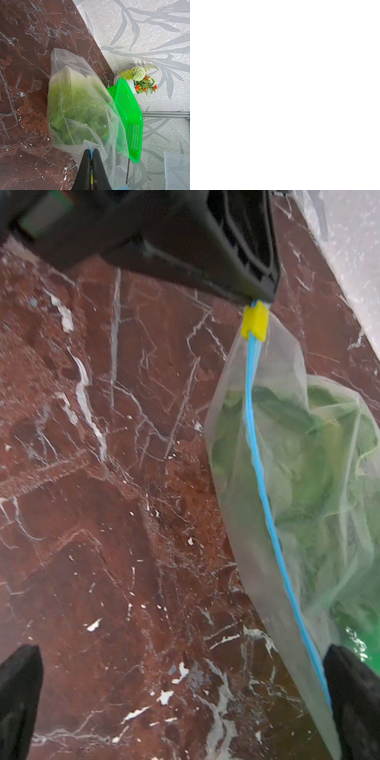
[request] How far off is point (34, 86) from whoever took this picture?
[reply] Approximately 25.8 cm
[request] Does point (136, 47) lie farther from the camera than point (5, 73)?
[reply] Yes
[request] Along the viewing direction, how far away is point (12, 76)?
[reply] Approximately 22.3 cm
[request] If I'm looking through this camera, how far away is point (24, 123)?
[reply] Approximately 23.5 cm
